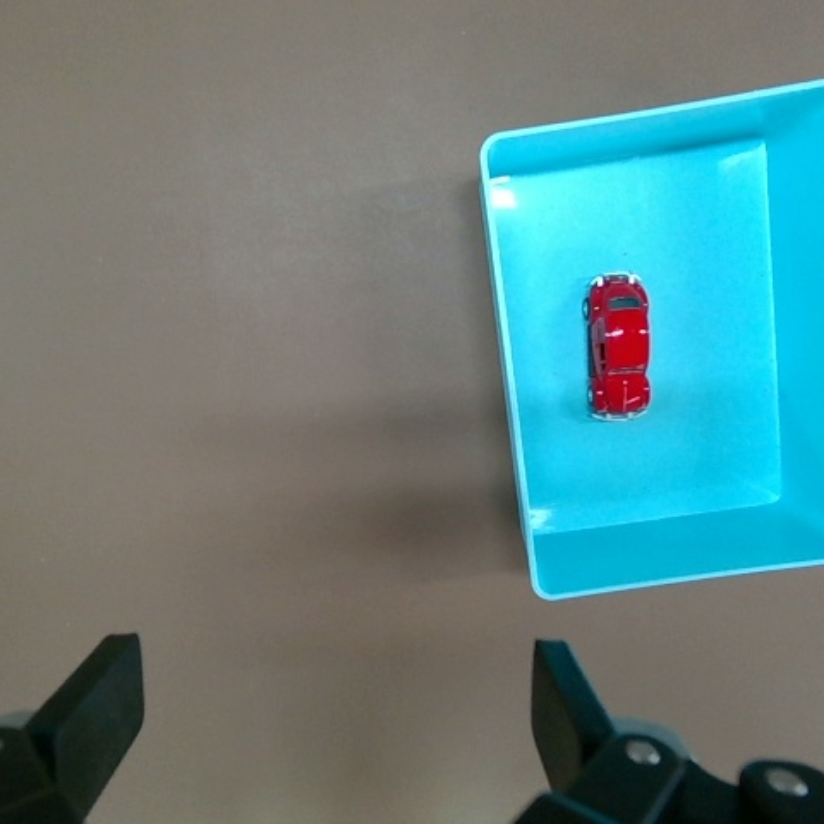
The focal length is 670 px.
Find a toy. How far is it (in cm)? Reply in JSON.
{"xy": [617, 304], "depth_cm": 49.7}
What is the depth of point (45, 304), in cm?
54.7
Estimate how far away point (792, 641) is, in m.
0.577
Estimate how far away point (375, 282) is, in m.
0.536
